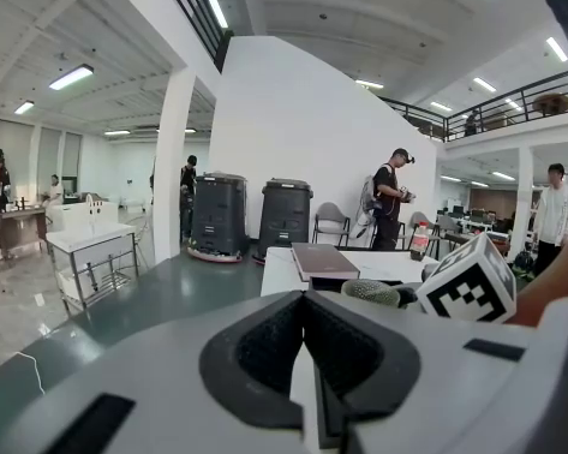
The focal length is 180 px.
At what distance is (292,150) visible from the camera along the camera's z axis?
101.32 inches

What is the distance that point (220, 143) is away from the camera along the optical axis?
2.556 metres

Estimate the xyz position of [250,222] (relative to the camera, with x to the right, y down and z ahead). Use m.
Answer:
(-0.517, -0.060, 2.775)

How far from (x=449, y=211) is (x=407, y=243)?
6.836m

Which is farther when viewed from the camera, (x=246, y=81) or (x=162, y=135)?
(x=246, y=81)

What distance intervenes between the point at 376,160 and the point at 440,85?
5.266m

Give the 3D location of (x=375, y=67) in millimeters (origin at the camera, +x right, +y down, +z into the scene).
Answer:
(3275, -5724, 4613)

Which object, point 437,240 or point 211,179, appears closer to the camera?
point 211,179

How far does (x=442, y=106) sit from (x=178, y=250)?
9.745 m

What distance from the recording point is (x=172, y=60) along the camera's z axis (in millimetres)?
1356

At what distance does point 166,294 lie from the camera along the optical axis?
137.7cm

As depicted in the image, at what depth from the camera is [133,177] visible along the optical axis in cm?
429.5

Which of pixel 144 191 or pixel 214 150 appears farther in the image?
pixel 144 191

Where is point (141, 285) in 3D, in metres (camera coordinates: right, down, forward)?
(-1.301, 0.559, 1.425)

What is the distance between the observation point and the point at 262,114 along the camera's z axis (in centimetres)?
246.4

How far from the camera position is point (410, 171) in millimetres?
2646

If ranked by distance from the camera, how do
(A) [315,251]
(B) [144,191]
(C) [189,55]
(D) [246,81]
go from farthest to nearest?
(B) [144,191]
(D) [246,81]
(C) [189,55]
(A) [315,251]

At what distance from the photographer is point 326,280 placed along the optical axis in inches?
16.14

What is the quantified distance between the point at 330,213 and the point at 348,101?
1870mm

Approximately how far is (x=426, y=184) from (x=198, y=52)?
4.167 meters

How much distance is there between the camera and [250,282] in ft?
5.842

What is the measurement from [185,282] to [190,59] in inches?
97.96

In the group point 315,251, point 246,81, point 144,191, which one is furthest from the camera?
point 144,191
